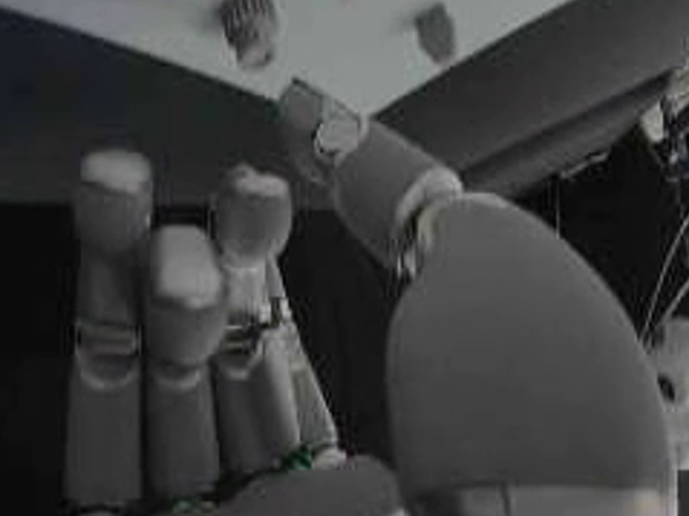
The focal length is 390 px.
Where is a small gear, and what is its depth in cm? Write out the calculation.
Pixel: (255, 24)
Edge pixels: (226, 42), (278, 16)
Span in the image = sqrt((278 - 226)^2 + (42 - 16)^2) = 58 px
Actual span ≈ 2.1 cm
Depth = focal length * actual span / span in the image = 390 * 2.1 / 58 = 14.1 cm
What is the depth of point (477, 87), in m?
0.328
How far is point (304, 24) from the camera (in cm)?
16.7
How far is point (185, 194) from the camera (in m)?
0.301
